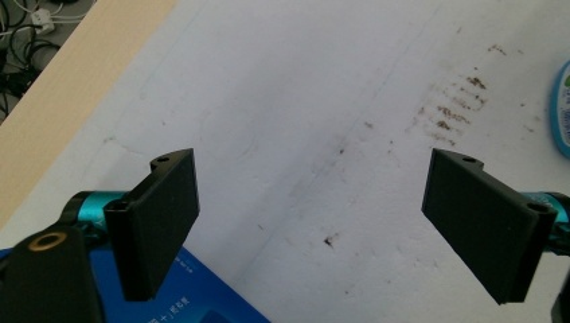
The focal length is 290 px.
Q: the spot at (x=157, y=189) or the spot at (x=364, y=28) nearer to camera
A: The spot at (x=157, y=189).
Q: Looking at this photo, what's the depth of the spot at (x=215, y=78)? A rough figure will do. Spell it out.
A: Twenty-six centimetres.
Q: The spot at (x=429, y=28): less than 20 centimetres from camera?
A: Nope.
